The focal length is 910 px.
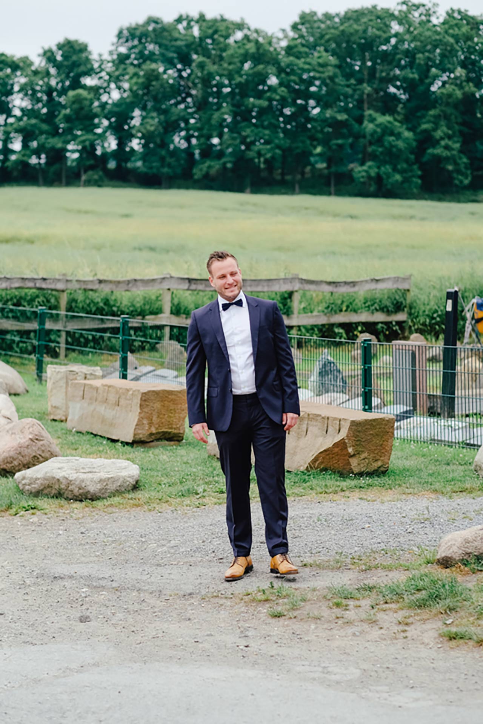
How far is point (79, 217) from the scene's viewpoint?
37.0m

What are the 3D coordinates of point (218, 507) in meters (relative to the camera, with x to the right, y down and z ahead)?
(-0.19, 1.21, 7.59)

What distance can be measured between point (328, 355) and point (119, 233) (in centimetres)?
1926

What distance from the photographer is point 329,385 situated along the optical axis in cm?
1244

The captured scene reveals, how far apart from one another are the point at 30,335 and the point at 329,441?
11.0 meters

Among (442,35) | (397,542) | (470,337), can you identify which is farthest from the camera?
(442,35)

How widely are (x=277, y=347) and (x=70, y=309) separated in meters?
13.7

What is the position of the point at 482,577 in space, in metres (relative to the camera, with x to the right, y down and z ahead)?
(1.37, 1.23, 5.17)

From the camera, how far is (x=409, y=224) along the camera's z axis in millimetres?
35906

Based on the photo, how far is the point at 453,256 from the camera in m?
28.0

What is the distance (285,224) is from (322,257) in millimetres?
8405

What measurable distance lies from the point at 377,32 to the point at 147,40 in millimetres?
15782

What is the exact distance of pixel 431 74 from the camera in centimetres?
5206

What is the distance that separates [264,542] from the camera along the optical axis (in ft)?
21.0

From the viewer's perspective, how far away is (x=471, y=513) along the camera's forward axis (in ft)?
23.0

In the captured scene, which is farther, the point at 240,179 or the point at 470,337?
the point at 240,179

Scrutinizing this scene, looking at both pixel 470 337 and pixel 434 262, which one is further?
pixel 434 262

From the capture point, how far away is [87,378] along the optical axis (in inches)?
495

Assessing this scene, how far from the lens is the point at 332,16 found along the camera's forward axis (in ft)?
202

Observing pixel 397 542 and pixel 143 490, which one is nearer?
pixel 397 542

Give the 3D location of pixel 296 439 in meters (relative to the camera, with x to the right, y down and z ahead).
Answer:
(0.54, 0.75, 8.81)

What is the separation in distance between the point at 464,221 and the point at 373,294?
65.8 ft

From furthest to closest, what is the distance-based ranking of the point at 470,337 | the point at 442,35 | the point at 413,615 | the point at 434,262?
the point at 442,35, the point at 434,262, the point at 470,337, the point at 413,615
